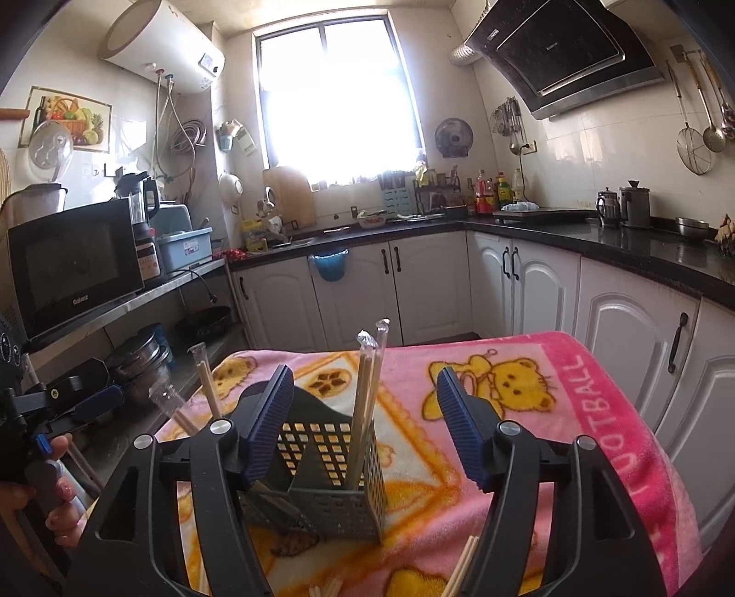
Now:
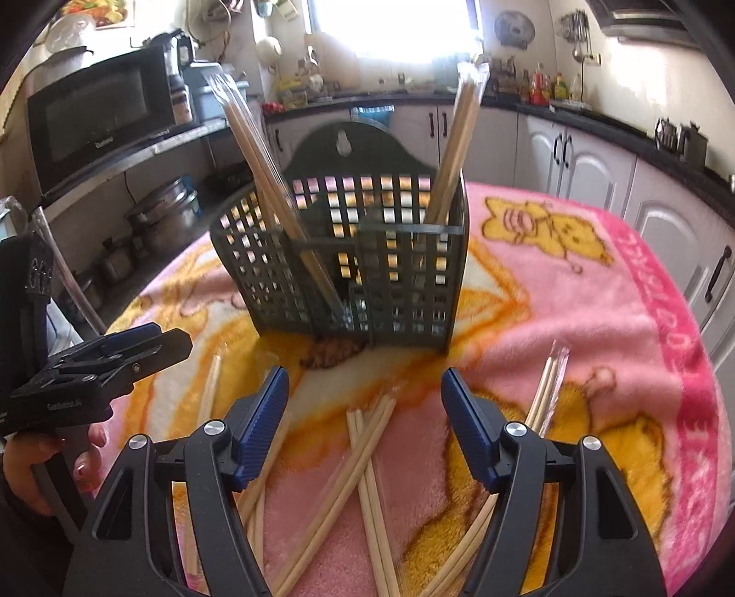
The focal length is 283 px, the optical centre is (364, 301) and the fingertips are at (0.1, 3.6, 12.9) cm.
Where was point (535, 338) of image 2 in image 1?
[459, 521]
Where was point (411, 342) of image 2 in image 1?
[353, 537]
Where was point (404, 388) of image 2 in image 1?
[349, 571]
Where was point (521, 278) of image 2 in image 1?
[454, 461]
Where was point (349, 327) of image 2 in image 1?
[304, 529]
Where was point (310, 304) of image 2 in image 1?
[270, 516]
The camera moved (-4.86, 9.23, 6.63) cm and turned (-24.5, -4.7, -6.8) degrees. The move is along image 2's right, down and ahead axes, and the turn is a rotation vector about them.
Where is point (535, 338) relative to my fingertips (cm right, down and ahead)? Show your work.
In image 1: (459, 521)
Lens distortion: too large to triangulate
Depth by eye ~ 19.7 cm
Right of the camera ~ 13.8 cm
Down from the camera ~ 3.0 cm
From the fingertips = (right, down, depth) - fingertips = (13.8, 3.0, 19.7) - (0.1, 3.6, 12.9) = (13.7, -0.6, 6.8) cm
Between the fingers? no
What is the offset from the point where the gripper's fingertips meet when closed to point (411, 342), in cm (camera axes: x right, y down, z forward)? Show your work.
In image 1: (353, 537)
Lens distortion: too large to triangulate
Depth by eye ~ 21.4 cm
Right of the camera = (x - centre x) * depth / focal length = (411 - 364) * 21.4 / 283 = 3.6 cm
Down from the camera = (y - centre y) * depth / focal length = (342 - 301) * 21.4 / 283 = 3.1 cm
From the fingertips = (right, down, depth) - fingertips = (3.6, 3.1, 21.4) - (0.1, 3.6, 12.9) = (3.5, -0.5, 8.5) cm
Between the fingers? no
